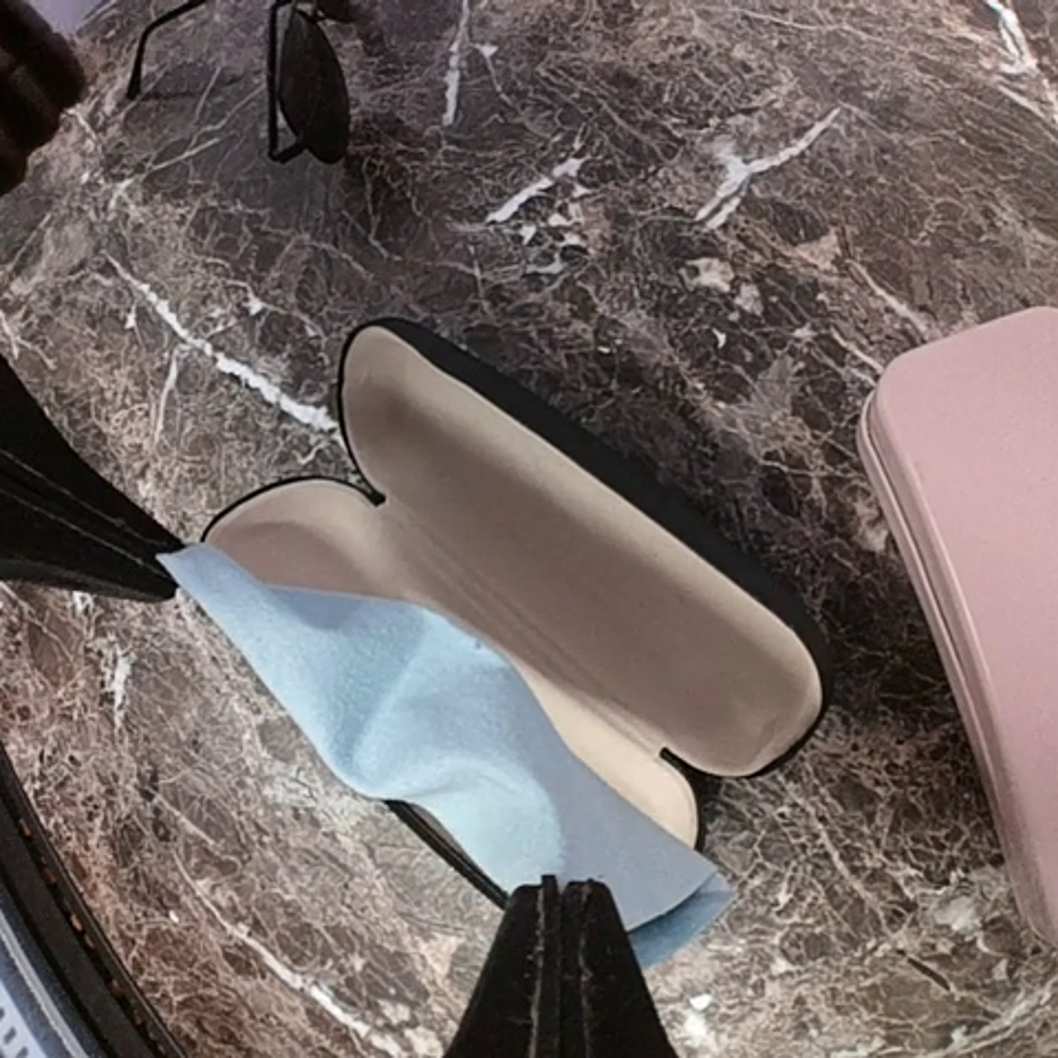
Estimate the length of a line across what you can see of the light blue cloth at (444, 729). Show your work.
Real size ≈ 3.0 cm
Endpoints: (398, 799), (496, 652)
Size in the image = √((496 - 398)² + (799 - 652)²) = 177 px
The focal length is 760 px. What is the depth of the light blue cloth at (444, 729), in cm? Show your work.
Distance from the camera = focal length × real size / size in the image = 760 × 3.0 / 177 = 12.9 cm
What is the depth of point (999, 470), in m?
0.162
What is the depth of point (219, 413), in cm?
25.9
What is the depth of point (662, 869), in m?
0.119
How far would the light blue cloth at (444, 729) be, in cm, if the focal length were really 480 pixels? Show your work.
Distance from the camera = focal length × real size / size in the image = 480 × 3.0 / 177 = 8.1 cm
